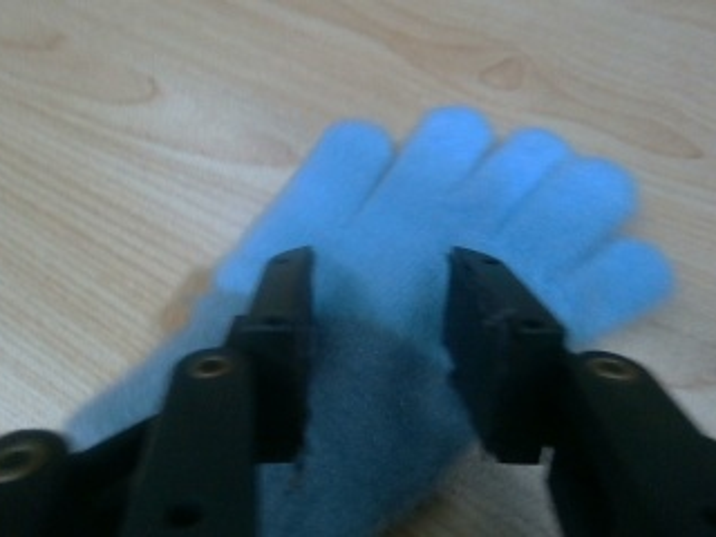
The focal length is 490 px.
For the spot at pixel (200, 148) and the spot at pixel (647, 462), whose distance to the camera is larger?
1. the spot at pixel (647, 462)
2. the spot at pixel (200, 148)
2
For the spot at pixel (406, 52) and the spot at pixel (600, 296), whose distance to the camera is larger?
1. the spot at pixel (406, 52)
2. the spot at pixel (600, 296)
1
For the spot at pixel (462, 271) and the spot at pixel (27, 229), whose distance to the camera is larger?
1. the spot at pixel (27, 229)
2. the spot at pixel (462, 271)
1
